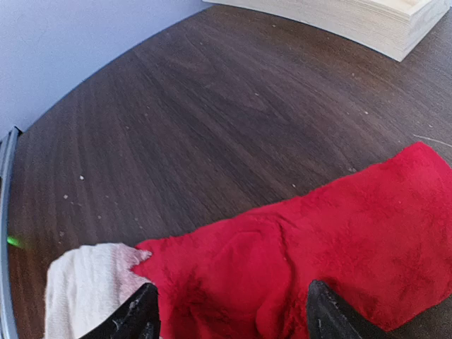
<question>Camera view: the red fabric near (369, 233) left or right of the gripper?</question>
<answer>Right</answer>
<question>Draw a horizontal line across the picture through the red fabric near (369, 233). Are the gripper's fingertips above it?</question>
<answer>No</answer>
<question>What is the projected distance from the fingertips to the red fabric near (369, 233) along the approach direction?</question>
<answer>Roughly 14 millimeters</answer>
